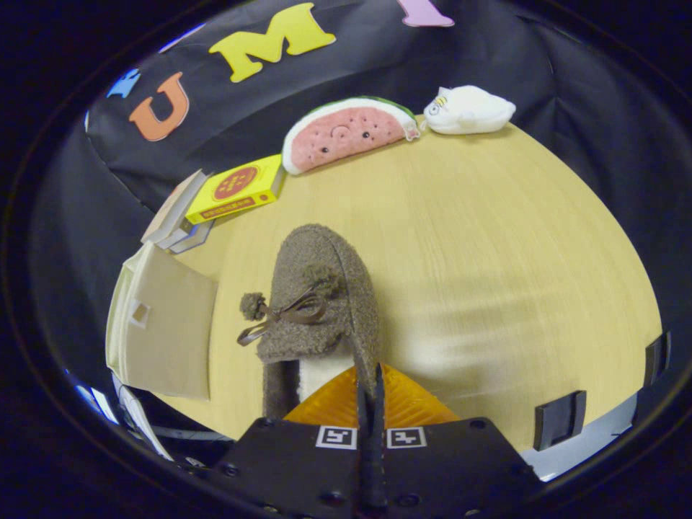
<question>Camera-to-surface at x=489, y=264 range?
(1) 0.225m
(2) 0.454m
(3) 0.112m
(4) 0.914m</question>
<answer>1</answer>
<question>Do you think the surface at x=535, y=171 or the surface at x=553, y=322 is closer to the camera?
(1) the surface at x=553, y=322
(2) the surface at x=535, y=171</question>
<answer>1</answer>
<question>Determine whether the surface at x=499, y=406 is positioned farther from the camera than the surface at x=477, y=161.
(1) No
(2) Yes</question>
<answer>1</answer>
